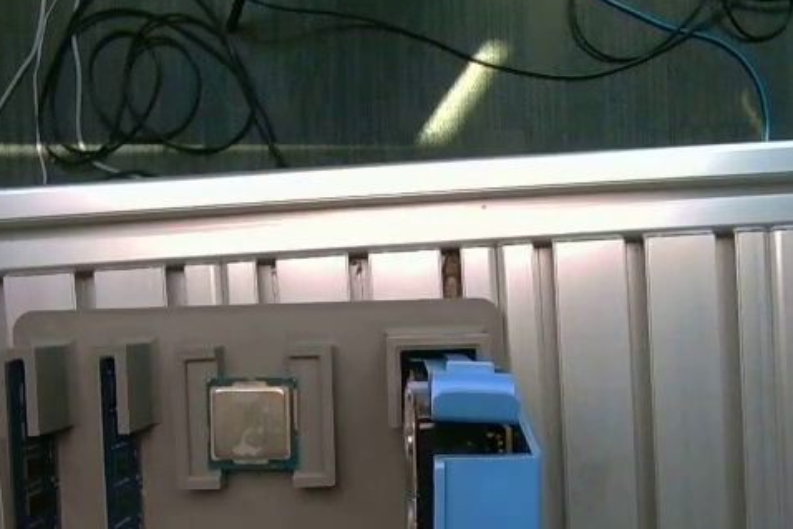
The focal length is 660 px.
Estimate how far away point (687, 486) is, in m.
0.28
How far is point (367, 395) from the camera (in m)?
0.27
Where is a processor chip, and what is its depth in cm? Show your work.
Position in the image: (252, 422)
Edge pixels: (251, 378), (254, 466)
Size in pixels = sqrt((254 - 251)**2 + (466 - 378)**2) = 88 px
Physical size ~ 3.6 cm
Depth = focal length * physical size / size in pixels = 660 * 3.6 / 88 = 27.0 cm
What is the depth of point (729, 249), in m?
0.28
